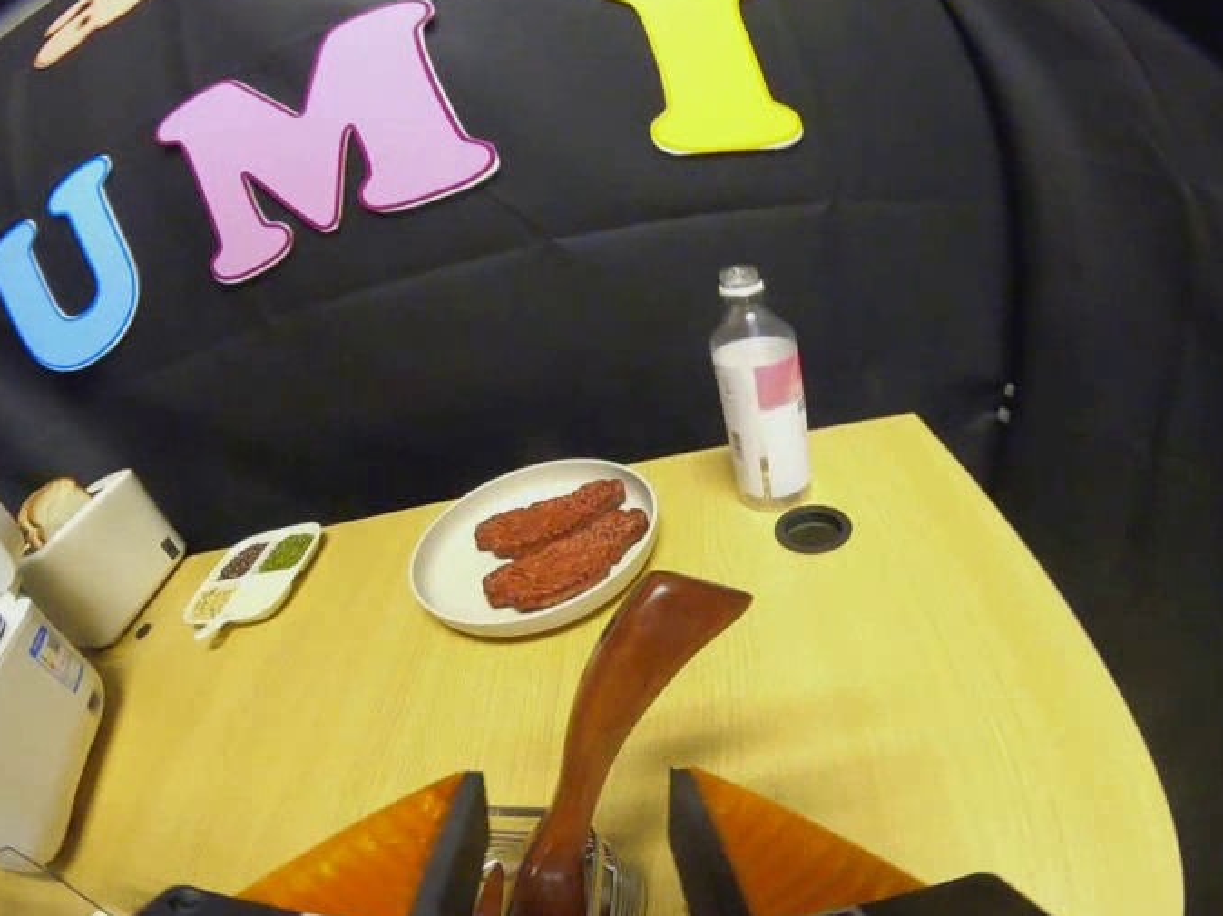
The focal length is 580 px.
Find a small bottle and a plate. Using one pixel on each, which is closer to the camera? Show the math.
Small bottle: pixel (753, 343), depth ~ 34.3 cm
Plate: pixel (454, 561), depth ~ 48.1 cm
Compare the depths: 34.3 < 48.1
Closer: small bottle
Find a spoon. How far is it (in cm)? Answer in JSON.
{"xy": [655, 639], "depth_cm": 15.4}
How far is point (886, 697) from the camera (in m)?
0.25
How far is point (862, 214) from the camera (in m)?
0.47
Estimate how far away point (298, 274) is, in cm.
53.3
